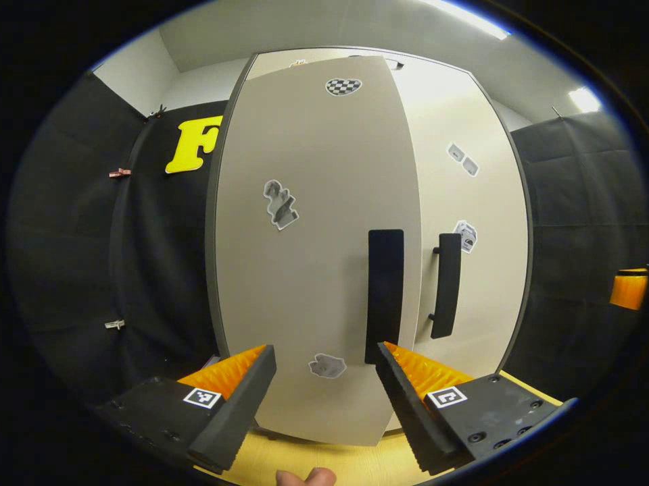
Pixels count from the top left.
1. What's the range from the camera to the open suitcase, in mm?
No open suitcase in view, so I can't say.
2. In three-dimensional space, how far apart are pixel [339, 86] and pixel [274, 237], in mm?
235 mm.
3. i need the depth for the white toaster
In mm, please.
I can't find the white toaster in this picture.
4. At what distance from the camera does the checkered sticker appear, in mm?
207 mm.
